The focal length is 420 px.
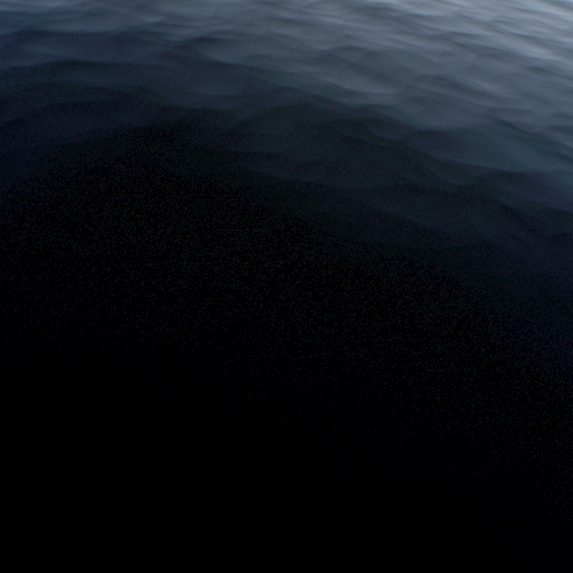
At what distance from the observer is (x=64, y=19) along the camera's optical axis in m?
21.1

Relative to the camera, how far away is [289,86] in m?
20.8

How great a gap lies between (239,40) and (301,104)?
25.7 ft

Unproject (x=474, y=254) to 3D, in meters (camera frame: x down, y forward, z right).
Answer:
(-1.24, 15.12, 6.42)

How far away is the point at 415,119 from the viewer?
21.0 meters

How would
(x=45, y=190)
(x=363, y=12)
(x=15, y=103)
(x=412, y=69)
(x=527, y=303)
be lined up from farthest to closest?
(x=363, y=12), (x=412, y=69), (x=15, y=103), (x=527, y=303), (x=45, y=190)

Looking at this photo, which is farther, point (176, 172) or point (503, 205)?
point (503, 205)

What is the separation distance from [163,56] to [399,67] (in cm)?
1418

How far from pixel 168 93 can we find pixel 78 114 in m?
4.24

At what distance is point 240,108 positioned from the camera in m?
18.5

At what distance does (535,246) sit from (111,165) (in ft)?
51.3

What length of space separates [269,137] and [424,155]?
275 inches

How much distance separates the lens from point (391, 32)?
97.0 ft

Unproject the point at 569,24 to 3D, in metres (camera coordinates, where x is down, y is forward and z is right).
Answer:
(-25.24, 40.22, 26.86)

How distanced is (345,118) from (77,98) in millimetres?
12045

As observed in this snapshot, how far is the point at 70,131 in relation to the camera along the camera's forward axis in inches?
591

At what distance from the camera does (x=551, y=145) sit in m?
21.9

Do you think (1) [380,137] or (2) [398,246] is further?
(1) [380,137]

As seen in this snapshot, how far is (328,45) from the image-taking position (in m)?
25.6

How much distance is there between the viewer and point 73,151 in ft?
47.0

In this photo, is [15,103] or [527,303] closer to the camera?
[527,303]

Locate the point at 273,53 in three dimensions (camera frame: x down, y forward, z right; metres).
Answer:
(-13.61, 23.26, -0.77)

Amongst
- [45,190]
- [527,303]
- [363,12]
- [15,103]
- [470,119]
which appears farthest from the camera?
[363,12]
